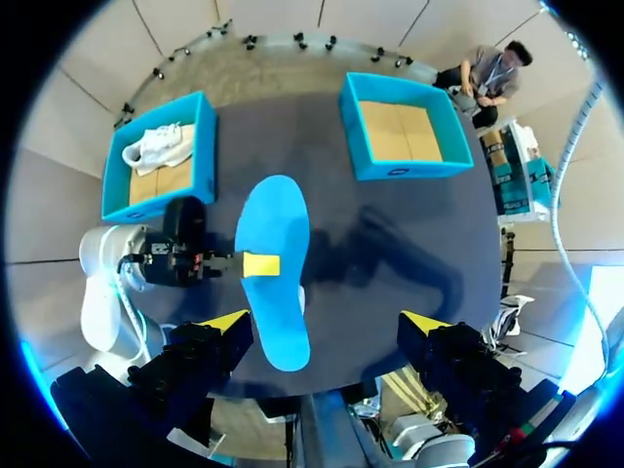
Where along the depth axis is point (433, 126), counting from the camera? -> Close to 62.1 centimetres.
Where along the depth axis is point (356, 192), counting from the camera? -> Close to 57.6 centimetres.
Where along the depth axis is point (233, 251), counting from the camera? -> Close to 52.0 centimetres.
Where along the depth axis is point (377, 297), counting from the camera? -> Close to 58.1 centimetres.
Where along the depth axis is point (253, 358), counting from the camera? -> Close to 51.8 centimetres.
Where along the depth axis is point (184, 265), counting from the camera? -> Close to 17.5 centimetres.
